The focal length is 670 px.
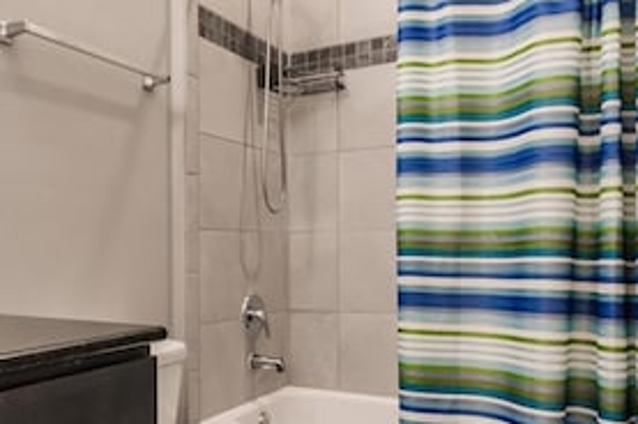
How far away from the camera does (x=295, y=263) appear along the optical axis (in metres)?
2.80

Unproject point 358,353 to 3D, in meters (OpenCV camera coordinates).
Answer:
(0.13, 0.55, 2.67)

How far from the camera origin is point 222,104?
7.71 feet

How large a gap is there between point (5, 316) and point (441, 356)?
1.21 metres

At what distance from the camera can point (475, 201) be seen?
1976 mm

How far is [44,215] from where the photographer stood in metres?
1.53

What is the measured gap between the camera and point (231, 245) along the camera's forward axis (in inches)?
93.1

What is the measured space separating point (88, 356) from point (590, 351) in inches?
54.8

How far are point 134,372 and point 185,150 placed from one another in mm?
1195

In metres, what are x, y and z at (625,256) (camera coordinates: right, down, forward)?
(0.71, 0.11, 1.85)

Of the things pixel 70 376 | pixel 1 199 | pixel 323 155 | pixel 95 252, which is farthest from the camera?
pixel 323 155

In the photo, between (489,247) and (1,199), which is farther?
(489,247)

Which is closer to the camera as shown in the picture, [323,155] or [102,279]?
[102,279]

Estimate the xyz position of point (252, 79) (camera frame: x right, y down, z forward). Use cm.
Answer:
(-27, -50, 256)

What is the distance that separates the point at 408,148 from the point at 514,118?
0.27 metres

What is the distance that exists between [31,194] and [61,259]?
0.19m

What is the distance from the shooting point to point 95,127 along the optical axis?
1.72m

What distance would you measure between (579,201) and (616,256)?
0.17 meters

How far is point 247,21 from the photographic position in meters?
2.54

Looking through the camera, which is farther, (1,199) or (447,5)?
(447,5)

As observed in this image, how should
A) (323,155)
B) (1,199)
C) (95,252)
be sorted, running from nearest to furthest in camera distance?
(1,199) < (95,252) < (323,155)

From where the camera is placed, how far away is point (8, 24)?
4.63ft

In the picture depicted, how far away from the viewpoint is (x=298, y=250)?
2.80m
